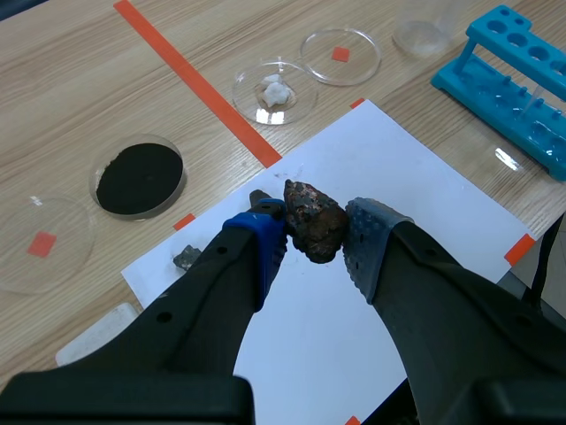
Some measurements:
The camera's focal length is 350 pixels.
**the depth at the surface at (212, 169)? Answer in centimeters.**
33.6 centimeters.

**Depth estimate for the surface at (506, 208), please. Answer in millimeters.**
317 millimeters.

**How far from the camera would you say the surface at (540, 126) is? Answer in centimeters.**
34.0 centimeters.

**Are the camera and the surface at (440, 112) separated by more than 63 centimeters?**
No.

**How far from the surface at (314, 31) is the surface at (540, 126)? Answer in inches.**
10.6 inches.

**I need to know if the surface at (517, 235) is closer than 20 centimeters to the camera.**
No.

